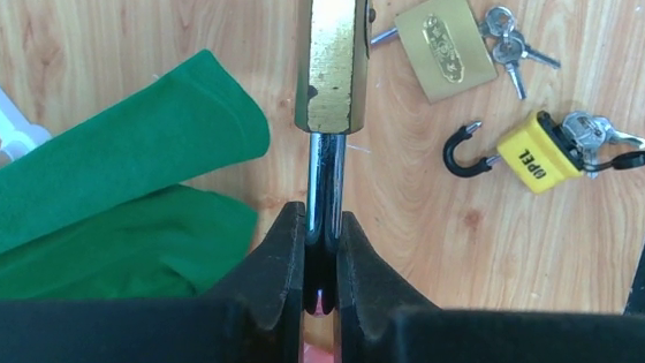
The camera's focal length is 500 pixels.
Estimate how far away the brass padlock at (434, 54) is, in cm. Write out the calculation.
Actual size ≈ 6.5 cm
Opposite edges: (414, 7), (452, 95)
Size in pixels = √((452 - 414)² + (95 - 7)²) = 96 px
Distance = focal length × actual size / size in pixels = 500 × 6.5 / 96 = 33.9 cm
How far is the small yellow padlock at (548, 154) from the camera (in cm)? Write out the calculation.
Actual size ≈ 5.0 cm
Opposite edges: (541, 110), (554, 185)
Size in pixels = √((554 - 541)² + (185 - 110)²) = 76 px
Distance = focal length × actual size / size in pixels = 500 × 5.0 / 76 = 32.9 cm
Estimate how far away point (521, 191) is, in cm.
36.0
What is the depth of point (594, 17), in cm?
31.2
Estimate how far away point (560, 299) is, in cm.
37.3
